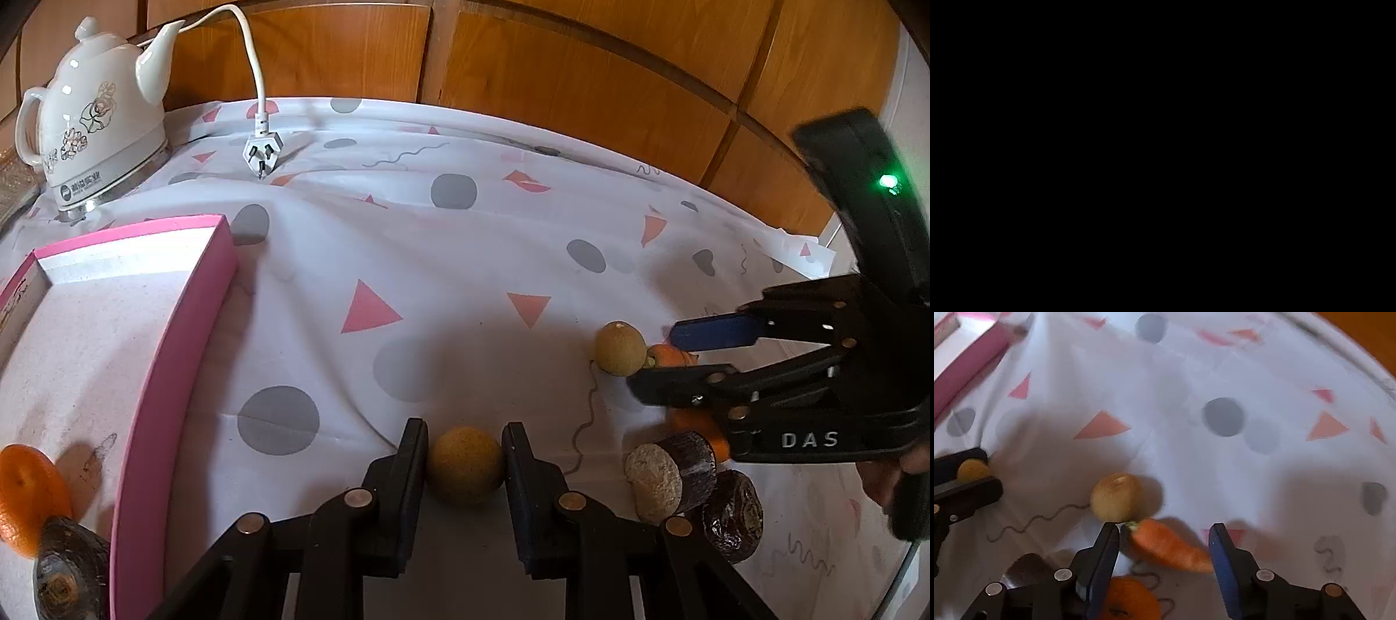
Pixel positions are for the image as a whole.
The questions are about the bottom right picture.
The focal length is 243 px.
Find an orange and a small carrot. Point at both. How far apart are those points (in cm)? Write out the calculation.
Orange: at (1124, 616), depth ≈ 8.3 cm
Small carrot: at (1169, 546), depth ≈ 11.2 cm
Gap in the image plane ≈ 2.9 cm
Depth gap = 11.2 − 8.3 = 2.9 cm
Total distance = √(gap in the image plane² + depth gap²) = √(2.9² + 2.9²) = 4.1 cm
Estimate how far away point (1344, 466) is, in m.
0.142
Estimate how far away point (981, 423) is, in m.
0.146
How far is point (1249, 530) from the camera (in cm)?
13.2
